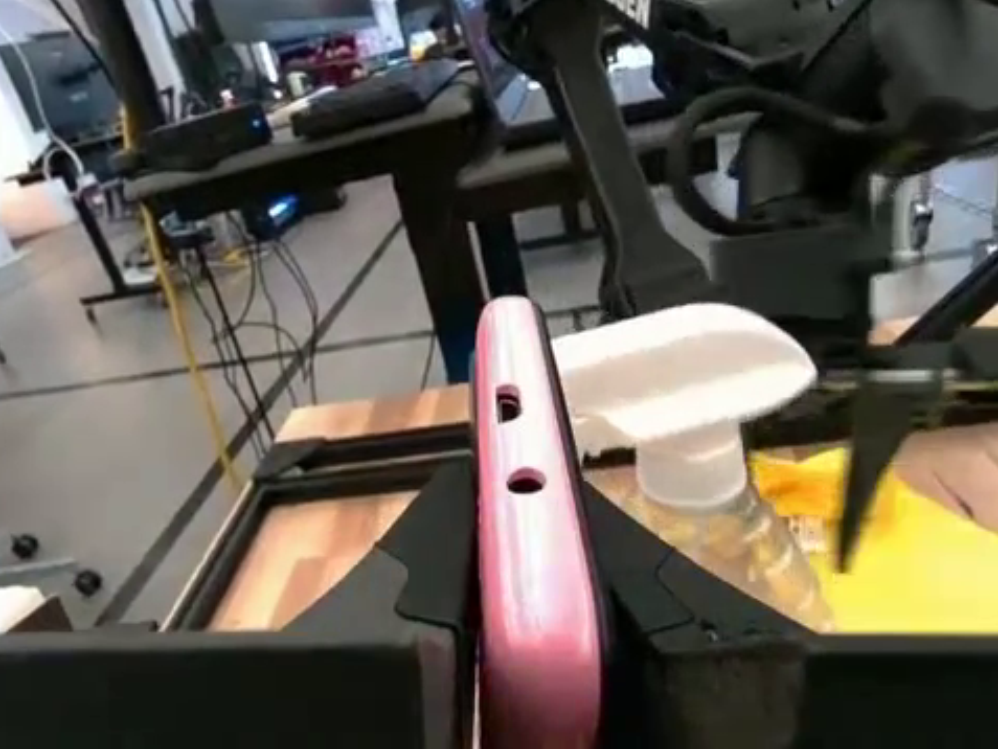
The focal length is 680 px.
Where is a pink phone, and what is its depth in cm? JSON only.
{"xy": [540, 668], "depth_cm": 6.2}
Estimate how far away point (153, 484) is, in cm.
216.5
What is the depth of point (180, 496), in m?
2.064
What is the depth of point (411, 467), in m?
0.613
